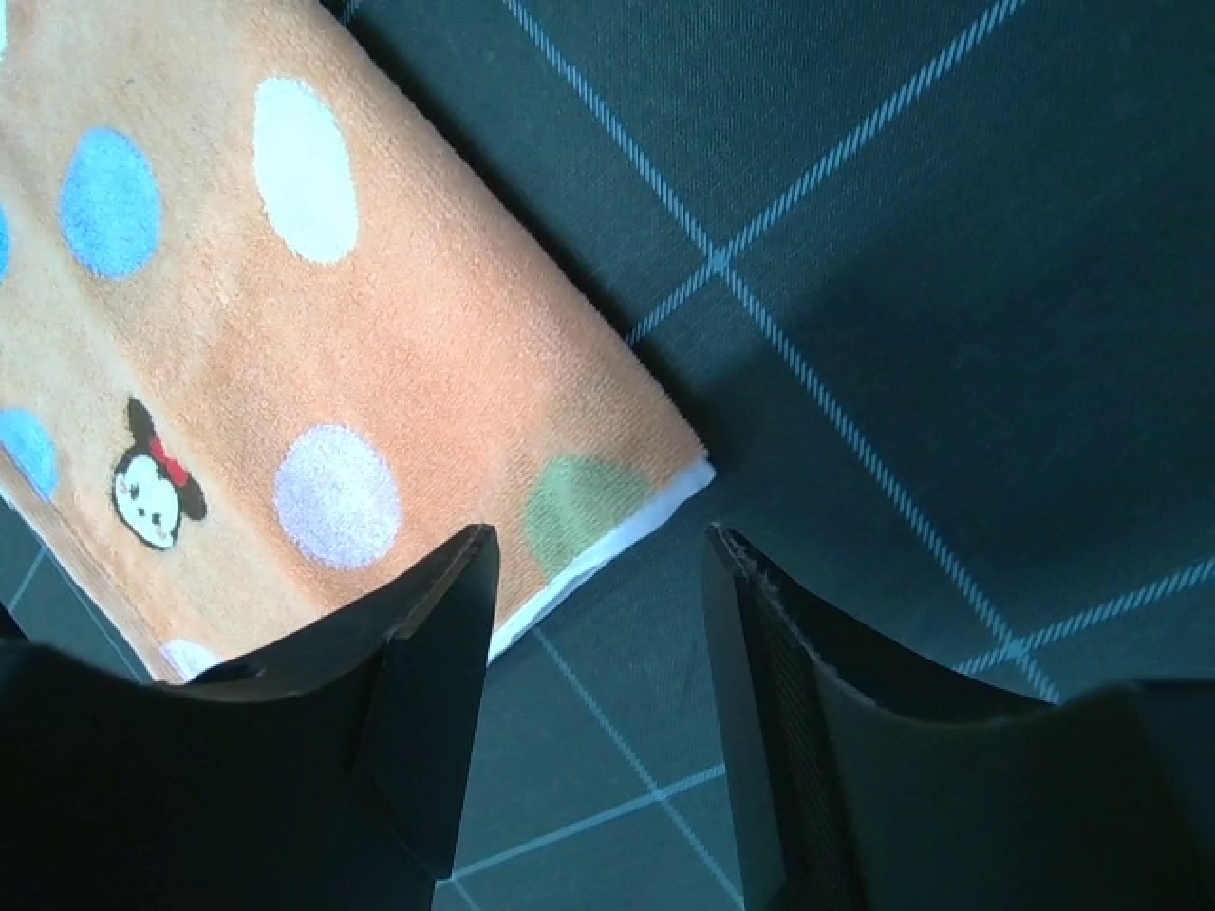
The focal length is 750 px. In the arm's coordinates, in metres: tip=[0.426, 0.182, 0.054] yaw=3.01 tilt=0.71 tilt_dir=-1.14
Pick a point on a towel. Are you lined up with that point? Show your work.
Towel: pixel (293, 359)
Going straight down, the gripper lands at: (646, 503)
Gap right in the image ≈ -0.114 m
Gap up in the image ≈ 0.025 m
Image right, in the arm's axes = (cos(yaw), sin(yaw)) = (cos(3.01), sin(3.01)) = (-0.991, 0.131)
Image up, in the arm's axes = (-sin(yaw), cos(yaw)) = (-0.131, -0.991)
Move = gap right × image right + gap up × image up = -0.114 × (-0.991, 0.131) + 0.025 × (-0.131, -0.991) = (0.110, -0.040) m
New position = tip + move = (0.426, 0.182) + (0.110, -0.040) = (0.536, 0.142) m
Distance to move = √(0.110² + (-0.040)²) = 0.117 m
Lined up (within 0.02 m)? 0.117 ≥ 0.02, so no
